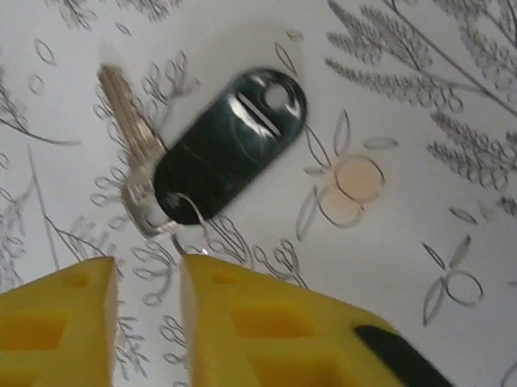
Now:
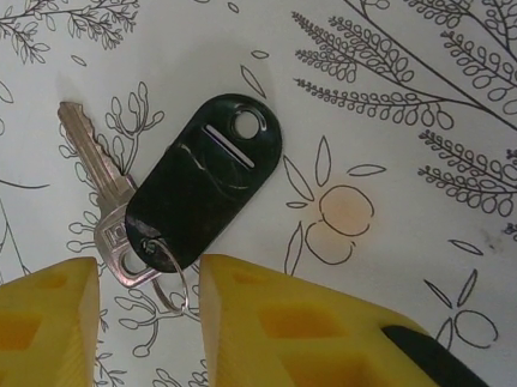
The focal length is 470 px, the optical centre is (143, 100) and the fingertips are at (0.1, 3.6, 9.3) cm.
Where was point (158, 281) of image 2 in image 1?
[176, 234]
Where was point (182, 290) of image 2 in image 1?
[200, 242]
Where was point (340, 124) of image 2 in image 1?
[360, 101]
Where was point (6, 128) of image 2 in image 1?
[44, 87]
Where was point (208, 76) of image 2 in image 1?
[244, 50]
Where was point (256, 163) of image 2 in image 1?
[281, 131]
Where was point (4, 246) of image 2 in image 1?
[28, 197]
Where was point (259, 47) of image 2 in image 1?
[294, 28]
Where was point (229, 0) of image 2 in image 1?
out of view
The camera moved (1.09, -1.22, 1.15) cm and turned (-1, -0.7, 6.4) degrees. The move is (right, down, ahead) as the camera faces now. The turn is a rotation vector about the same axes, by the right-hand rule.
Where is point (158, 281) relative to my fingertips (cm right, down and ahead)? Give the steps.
Match in image 1: (176, 234)
Lens distortion: small
Without the rotation = (176, 234) rotated by (1, 0.7, -6.4) degrees = (196, 221)
Parallax in y = 221 − 281 = -60 px
Pixels from centre = 221 − 100 = 121 px
Depth = (focal length × move down − pixels from centre × move ahead) / parallax = (470 × (-1.22) − 121 × 1.15) / (-60) = (-573.4 − 139.15) / (-60) = -712.55 / (-60) = 11.9 cm
Right of the camera = (x − centre x) × depth / focal length = (158 − 143) × 11.9 / 470 = 0.4 cm
Down from the camera = (y − centre y) × depth / focal length = (281 − 100) × 11.9 / 470 = 4.6 cm
Offset = (right, down, depth) − fingertips = (0.4, 4.6, 11.9) − (0.1, 3.6, 9.3) = (0.3, 1.0, 2.6) cm
Between the fingers? no
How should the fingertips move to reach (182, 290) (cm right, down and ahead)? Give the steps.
Match in image 1: (200, 242)
Lens distortion: small
Without the rotation = (200, 242) rotated by (1, 0.7, -6.4) degrees = (221, 226)
Parallax in y = 226 − 290 = -64 px
Pixels from centre = 226 − 100 = 126 px
Depth = (focal length × move down − pixels from centre × move ahead) / parallax = (470 × (-1.22) − 126 × 1.15) / (-64) = (-573.4 − 144.9) / (-64) = -718.3 / (-64) = 11.2 cm
Right of the camera = (x − centre x) × depth / focal length = (182 − 143) × 11.2 / 470 = 0.9 cm
Down from the camera = (y − centre y) × depth / focal length = (290 − 100) × 11.2 / 470 = 4.5 cm
Offset = (right, down, depth) − fingertips = (0.9, 4.5, 11.2) − (0.1, 3.6, 9.3) = (0.8, 0.9, 1.9) cm
Between the fingers? maybe
